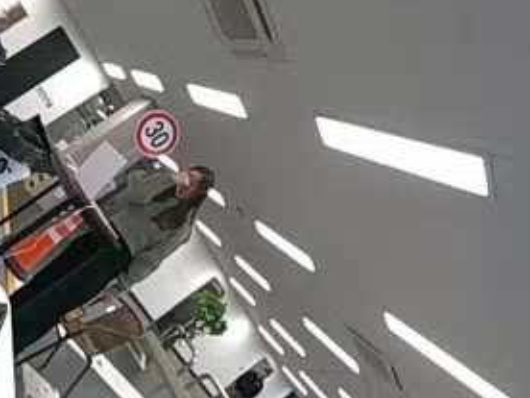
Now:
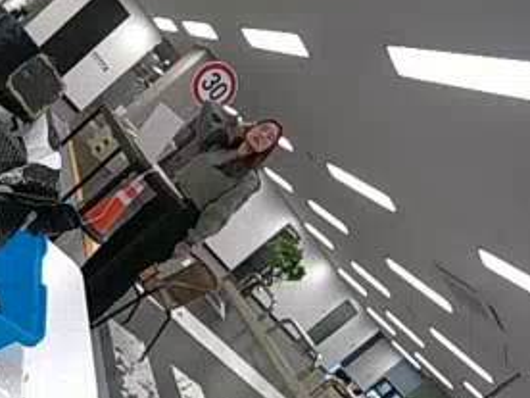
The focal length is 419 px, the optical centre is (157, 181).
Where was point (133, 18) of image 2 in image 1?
[83, 60]
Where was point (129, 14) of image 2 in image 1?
[79, 56]
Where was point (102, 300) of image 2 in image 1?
[20, 341]
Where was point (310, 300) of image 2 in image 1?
[229, 356]
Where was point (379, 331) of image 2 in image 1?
[292, 391]
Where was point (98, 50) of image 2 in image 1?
[44, 86]
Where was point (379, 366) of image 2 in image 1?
out of view
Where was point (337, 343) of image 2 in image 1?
out of view
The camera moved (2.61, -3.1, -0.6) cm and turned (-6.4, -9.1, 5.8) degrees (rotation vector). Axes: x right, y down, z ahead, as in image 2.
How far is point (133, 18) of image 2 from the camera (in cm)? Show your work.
Same point in image 1: (83, 60)
Lens distortion: small
Without the rotation = (83, 60) rotated by (6.4, 9.1, -5.8) degrees = (134, 15)
Shift in y = 15 - 18 = -3 px, too small to triangulate
Depth ~ 701.2 cm
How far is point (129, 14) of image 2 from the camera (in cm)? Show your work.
Same point in image 1: (79, 56)
Lens distortion: small
Without the rotation = (79, 56) rotated by (6.4, 9.1, -5.8) degrees = (130, 12)
Shift in y = 12 - 14 = -2 px, too small to triangulate
Depth ~ 699.0 cm
